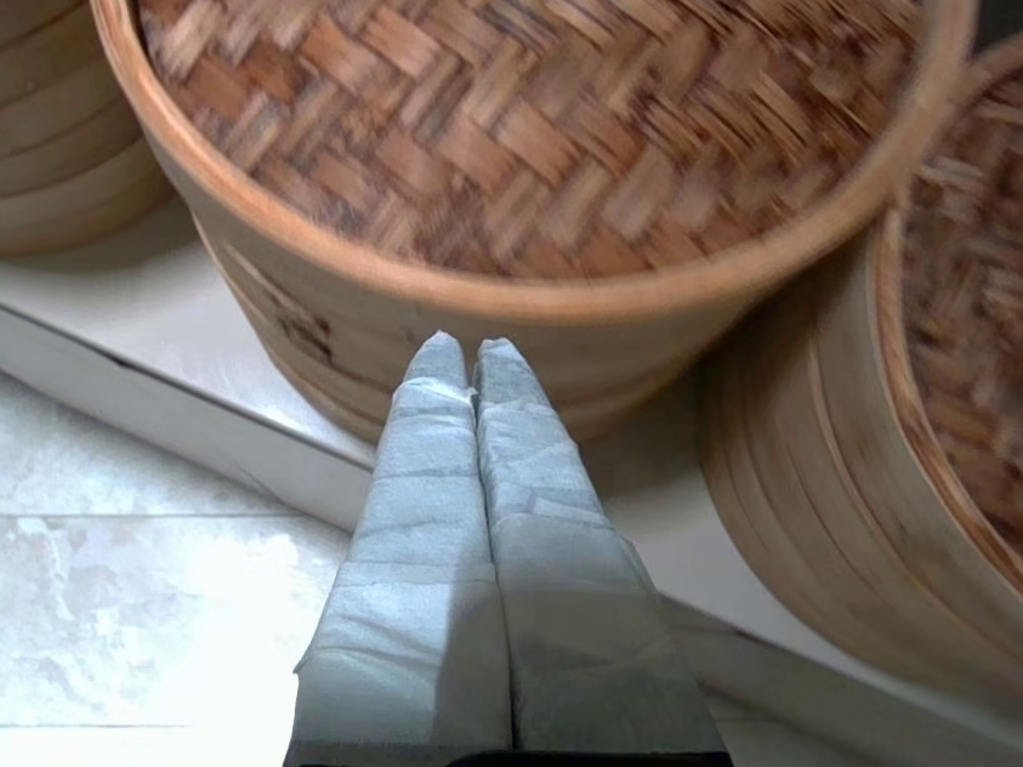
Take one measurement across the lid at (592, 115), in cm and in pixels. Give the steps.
Actual size ≈ 20.5 cm
Edges: (188, 115), (888, 115)
Size in pixels = 888 - 188 = 700 px
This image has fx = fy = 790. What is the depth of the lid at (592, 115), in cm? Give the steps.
Distance = focal length × actual size / size in pixels = 790 × 20.5 / 700 = 23.1 cm
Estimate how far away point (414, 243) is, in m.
0.222
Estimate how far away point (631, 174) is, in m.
0.224
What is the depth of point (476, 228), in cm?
22.2
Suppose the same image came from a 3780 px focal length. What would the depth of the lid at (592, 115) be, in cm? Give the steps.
Distance = focal length × actual size / size in pixels = 3780 × 20.5 / 700 = 110.7 cm
